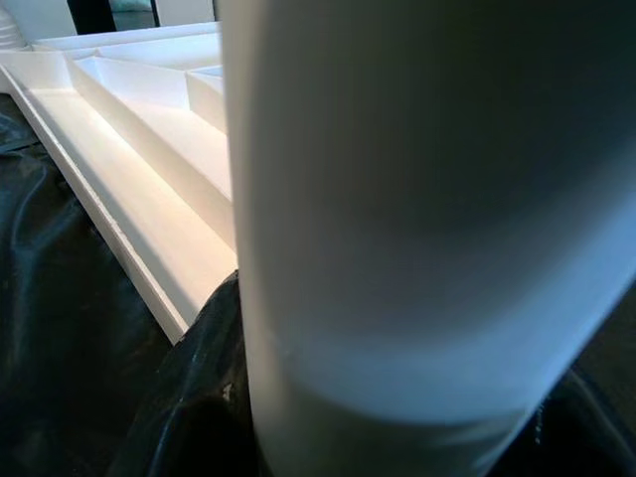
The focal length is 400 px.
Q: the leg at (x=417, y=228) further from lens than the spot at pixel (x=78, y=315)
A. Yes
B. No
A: B.
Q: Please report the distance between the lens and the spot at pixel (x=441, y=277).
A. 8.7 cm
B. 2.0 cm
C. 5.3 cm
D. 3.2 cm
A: C.
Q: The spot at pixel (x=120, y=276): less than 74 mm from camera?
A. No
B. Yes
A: A.
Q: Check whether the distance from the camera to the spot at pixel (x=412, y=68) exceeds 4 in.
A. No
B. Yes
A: A.
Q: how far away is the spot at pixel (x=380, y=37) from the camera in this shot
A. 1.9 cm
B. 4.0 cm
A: B.
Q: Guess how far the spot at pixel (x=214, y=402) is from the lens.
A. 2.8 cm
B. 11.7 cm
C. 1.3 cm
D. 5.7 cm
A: D.
